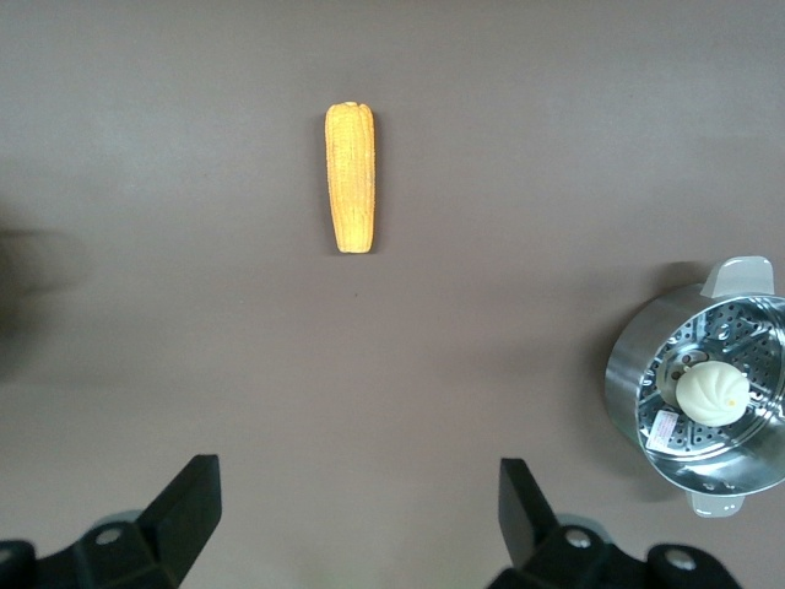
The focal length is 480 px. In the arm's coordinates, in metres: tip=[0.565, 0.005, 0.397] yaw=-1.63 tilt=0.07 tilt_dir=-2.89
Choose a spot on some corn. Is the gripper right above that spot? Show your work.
Corn: at (350, 178)
Spot straight below the gripper: (375, 286)
Gap right in the picture ≈ -0.023 m
Gap up in the picture ≈ 0.120 m
Picture right, in the arm's axes = (cos(yaw), sin(yaw)) = (cos(-1.63), sin(-1.63)) = (-0.059, -0.998)
Picture up, in the arm's axes = (-sin(yaw), cos(yaw)) = (0.998, -0.059)
Move = gap right × picture right + gap up × picture up = -0.023 × (-0.059, -0.998) + 0.120 × (0.998, -0.059) = (0.121, 0.016) m
Goal = tip + move = (0.565, 0.005) + (0.121, 0.016) = (0.686, 0.021) m
Length of the move = √(0.121² + 0.016²) = 0.122 m
Lined up (within 0.02 m)? 0.122 ≥ 0.02, so no
